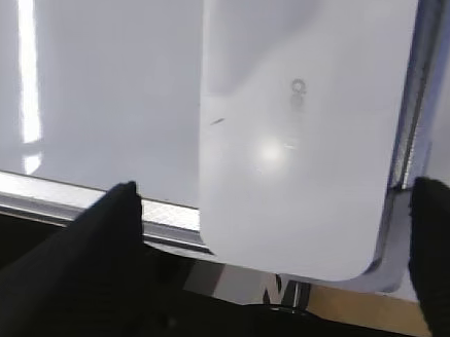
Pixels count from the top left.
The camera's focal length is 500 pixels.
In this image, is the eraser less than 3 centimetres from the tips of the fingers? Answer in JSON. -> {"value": false}
